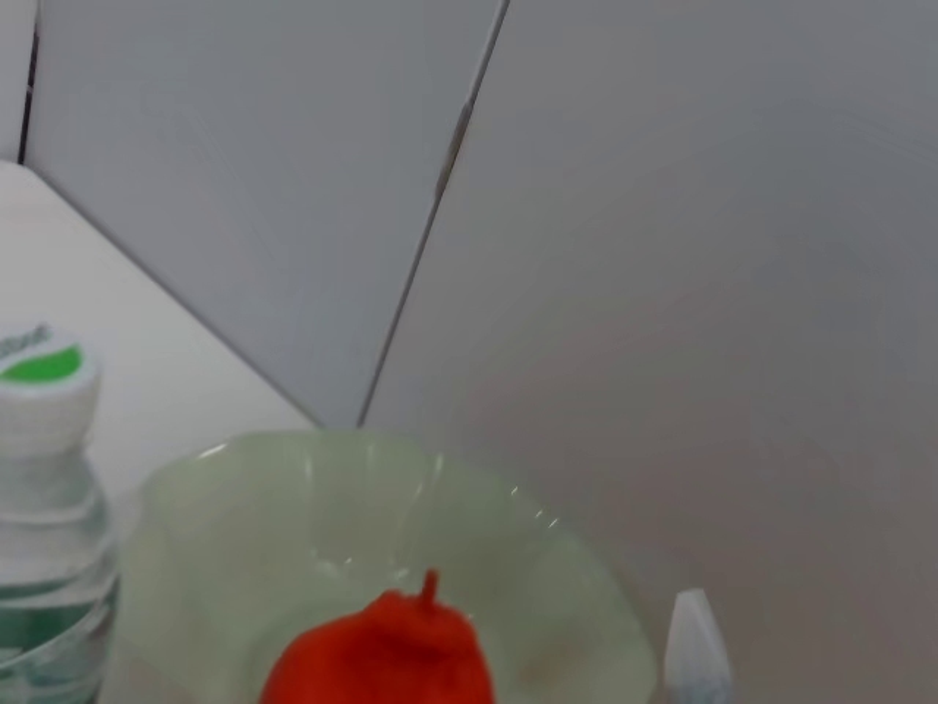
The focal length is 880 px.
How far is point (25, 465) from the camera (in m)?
0.195
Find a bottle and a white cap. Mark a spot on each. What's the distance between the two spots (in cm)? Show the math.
Bottle: pixel (56, 536), depth ~ 20.7 cm
White cap: pixel (50, 377), depth ~ 19.1 cm
Offset in the image plane ~ 3.8 cm
Depth offset = 20.7 - 19.1 = 1.6 cm
Distance = sqrt(offset in the image plane**2 + depth offset**2) = sqrt(3.8**2 + 1.6**2) = 4.1 cm
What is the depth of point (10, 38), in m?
0.647
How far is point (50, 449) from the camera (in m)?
0.195
